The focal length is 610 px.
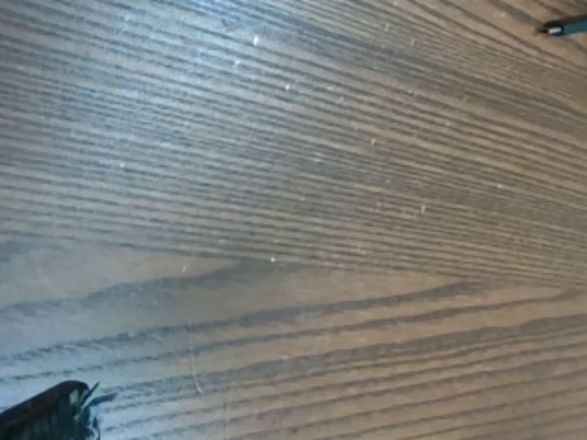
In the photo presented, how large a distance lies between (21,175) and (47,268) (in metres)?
0.030

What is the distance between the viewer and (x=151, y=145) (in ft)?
0.694

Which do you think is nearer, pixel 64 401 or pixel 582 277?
pixel 64 401

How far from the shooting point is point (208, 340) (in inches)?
9.16

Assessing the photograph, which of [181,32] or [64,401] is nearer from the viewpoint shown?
[64,401]

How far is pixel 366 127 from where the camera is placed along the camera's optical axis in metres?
0.239

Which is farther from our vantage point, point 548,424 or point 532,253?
point 548,424

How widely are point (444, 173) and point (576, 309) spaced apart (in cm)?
11.9

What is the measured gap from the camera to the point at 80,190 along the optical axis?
207mm

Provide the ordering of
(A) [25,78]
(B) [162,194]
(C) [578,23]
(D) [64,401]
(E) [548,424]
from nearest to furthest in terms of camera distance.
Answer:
(D) [64,401], (A) [25,78], (B) [162,194], (C) [578,23], (E) [548,424]

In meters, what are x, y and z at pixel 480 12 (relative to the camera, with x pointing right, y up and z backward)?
(0.079, 0.089, -0.247)

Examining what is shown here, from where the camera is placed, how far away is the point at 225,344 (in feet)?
0.772

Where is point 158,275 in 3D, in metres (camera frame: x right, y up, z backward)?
(-0.045, -0.019, -0.221)

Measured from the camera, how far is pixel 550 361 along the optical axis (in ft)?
0.999

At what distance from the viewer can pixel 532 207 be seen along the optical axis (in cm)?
27.9

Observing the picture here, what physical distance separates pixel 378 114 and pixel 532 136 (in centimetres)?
8.4

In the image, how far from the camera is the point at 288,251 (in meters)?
0.237

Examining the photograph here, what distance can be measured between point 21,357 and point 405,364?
0.491 ft

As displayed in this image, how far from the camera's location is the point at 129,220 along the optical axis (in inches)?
8.43

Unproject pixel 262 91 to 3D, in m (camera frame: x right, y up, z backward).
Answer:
(-0.010, 0.046, -0.221)

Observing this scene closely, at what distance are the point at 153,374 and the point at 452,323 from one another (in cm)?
13.1

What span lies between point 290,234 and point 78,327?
78mm

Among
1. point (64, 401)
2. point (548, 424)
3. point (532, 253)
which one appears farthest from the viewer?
point (548, 424)
